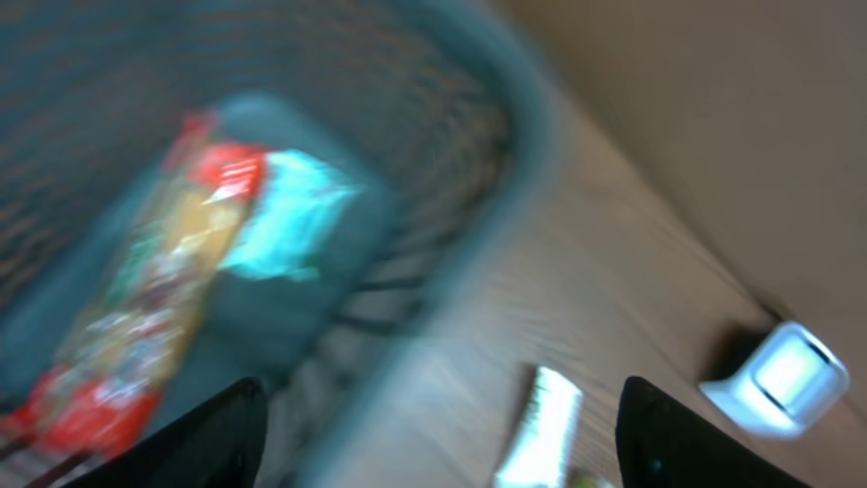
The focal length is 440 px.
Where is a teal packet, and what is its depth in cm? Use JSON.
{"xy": [308, 191], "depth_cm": 45.1}
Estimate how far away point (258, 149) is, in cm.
44.6
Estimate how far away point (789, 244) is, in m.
0.539
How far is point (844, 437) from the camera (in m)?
0.622
